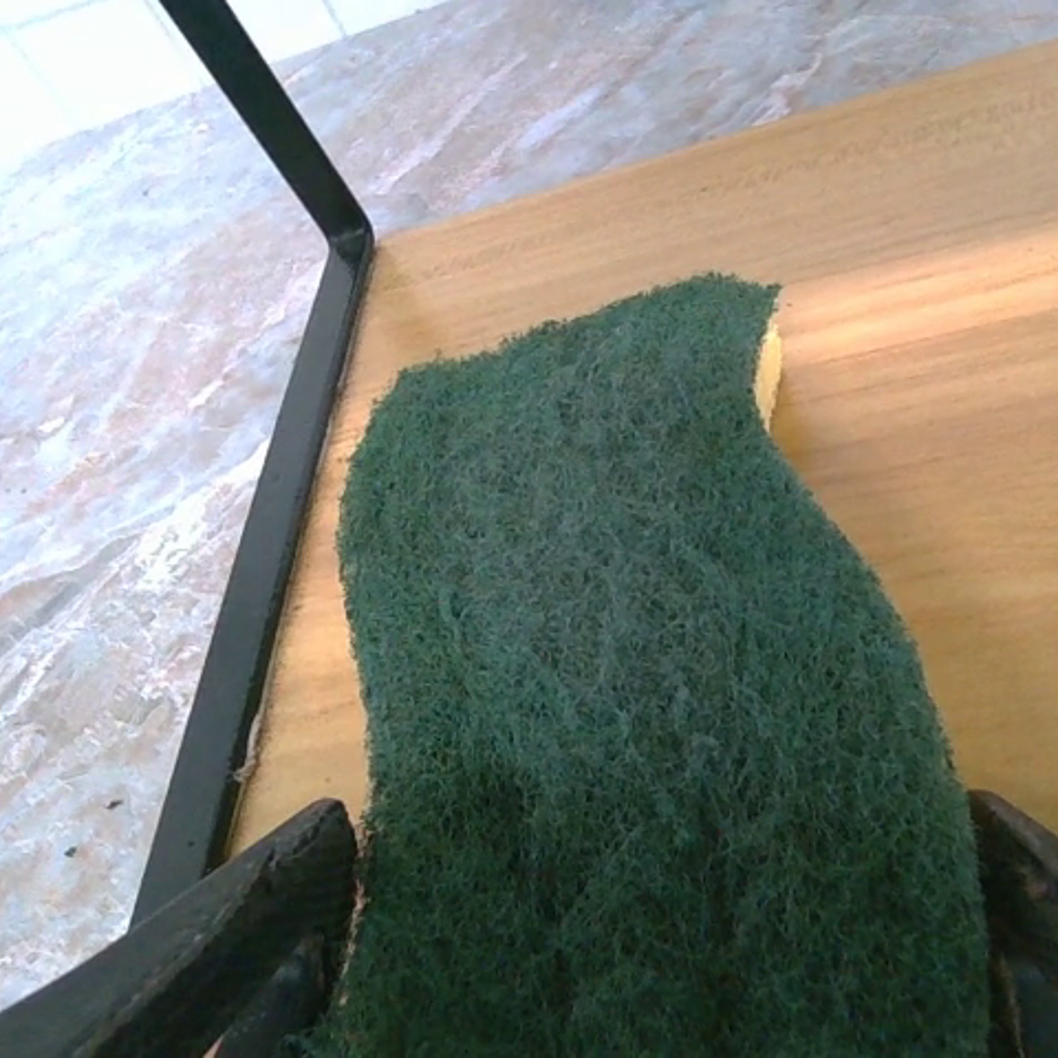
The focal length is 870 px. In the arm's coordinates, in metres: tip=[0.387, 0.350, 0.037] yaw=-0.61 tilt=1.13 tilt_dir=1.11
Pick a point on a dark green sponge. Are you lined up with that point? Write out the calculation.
Dark green sponge: at (668, 825)
Where the gripper would land if lowered vertically: (655, 845)
Gap right in the image ≈ 0.002 m
Gap up in the image ≈ 0.000 m
Image right, in the arm's axes = (cos(yaw), sin(yaw)) = (cos(-0.61), sin(-0.61)) = (0.820, -0.573)
Image up, in the arm's axes = (-sin(yaw), cos(yaw)) = (0.573, 0.820)
Move = gap right × image right + gap up × image up = 0.002 × (0.820, -0.573) + 0.000 × (0.573, 0.820) = (0.002, -0.001) m
New position = tip + move = (0.387, 0.350) + (0.002, -0.001) = (0.389, 0.349) m
Length of the move = √(0.002² + (-0.001)²) = 0.002 m
Lined up (within 0.02 m)? 0.002 < 0.02, so yes
